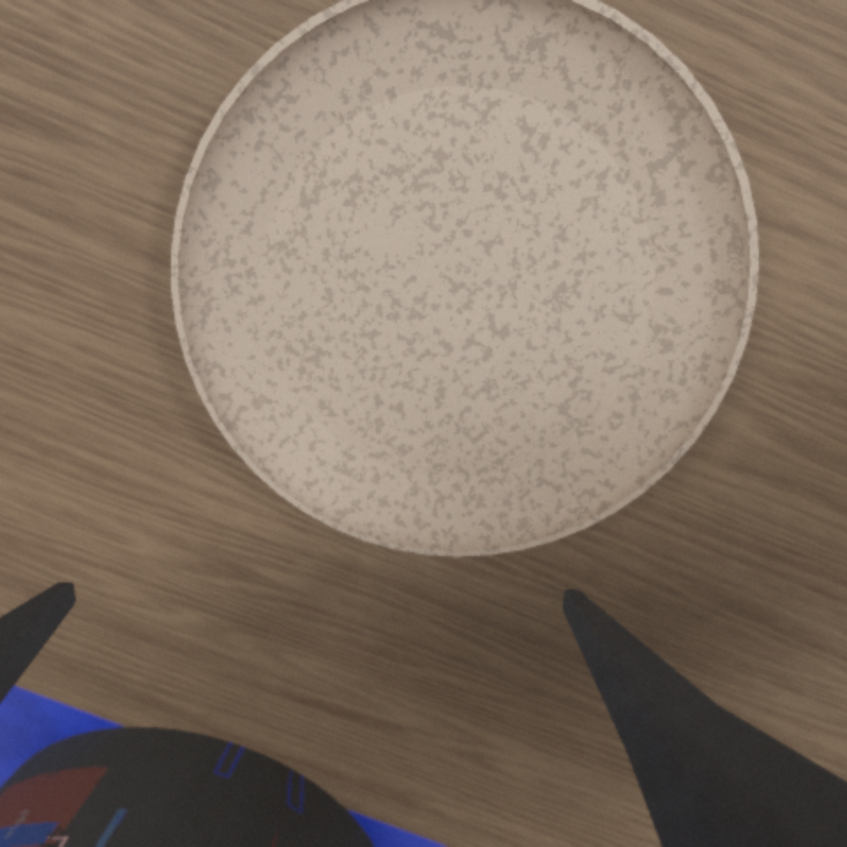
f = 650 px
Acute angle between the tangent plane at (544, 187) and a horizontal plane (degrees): 0 deg
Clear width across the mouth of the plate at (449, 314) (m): 0.14 m
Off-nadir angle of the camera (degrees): 23 deg
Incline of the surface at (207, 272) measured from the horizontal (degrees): 30 deg
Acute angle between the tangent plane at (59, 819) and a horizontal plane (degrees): 82 deg
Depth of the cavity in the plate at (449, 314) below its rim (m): 0.01 m
